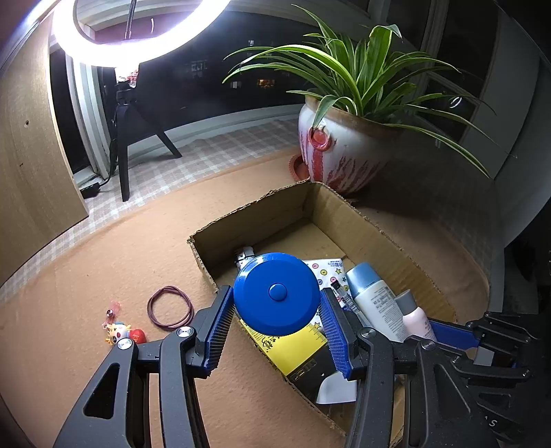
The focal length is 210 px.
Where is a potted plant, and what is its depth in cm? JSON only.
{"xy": [351, 126], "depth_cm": 22.0}
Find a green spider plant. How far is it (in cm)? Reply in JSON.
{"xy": [358, 80], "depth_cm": 18.8}
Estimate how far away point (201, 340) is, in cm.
7.2
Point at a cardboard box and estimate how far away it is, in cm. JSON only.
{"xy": [303, 220], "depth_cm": 28.8}
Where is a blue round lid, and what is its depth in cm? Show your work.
Location: (276, 291)
Edge pixels: (246, 264), (306, 324)
Size in pixels = √((306 − 246)² + (324 − 264)²) = 85 px
Physical size ≈ 4.8 cm
Distance = focal length × physical size / size in pixels = 210 × 4.8 / 85 = 11.9 cm
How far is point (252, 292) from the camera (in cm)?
11.1
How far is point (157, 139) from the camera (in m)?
0.387
